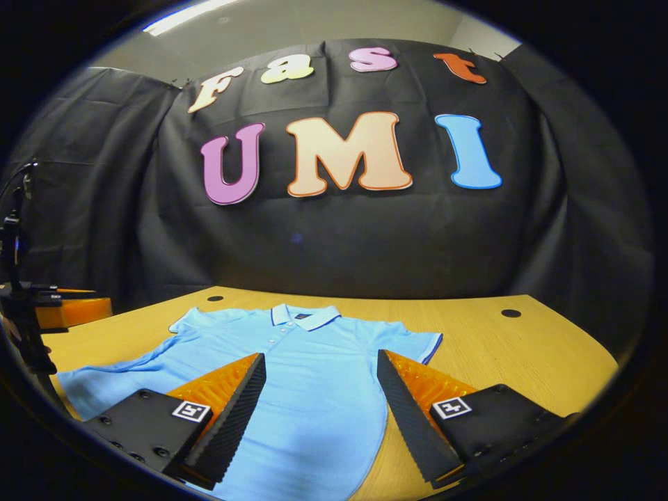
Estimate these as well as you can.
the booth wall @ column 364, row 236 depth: 630 mm.
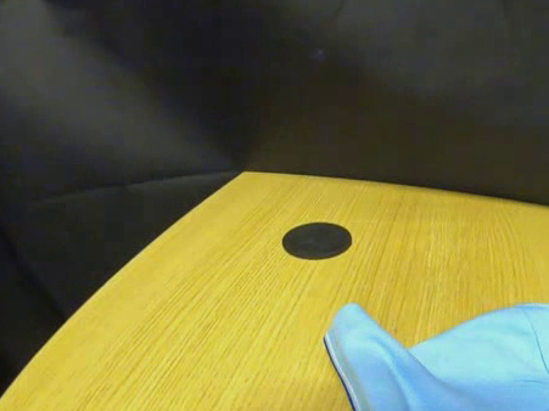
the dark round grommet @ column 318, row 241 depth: 273 mm.
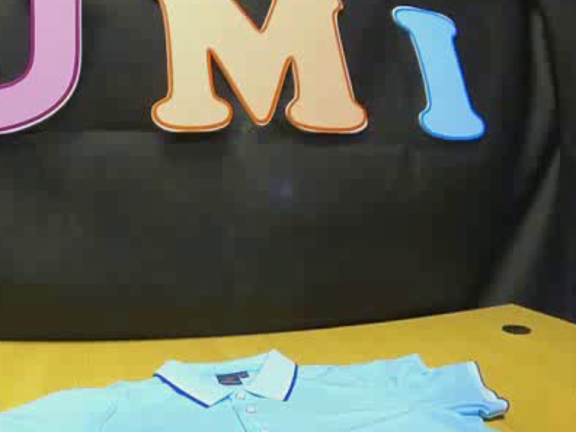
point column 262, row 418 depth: 397 mm.
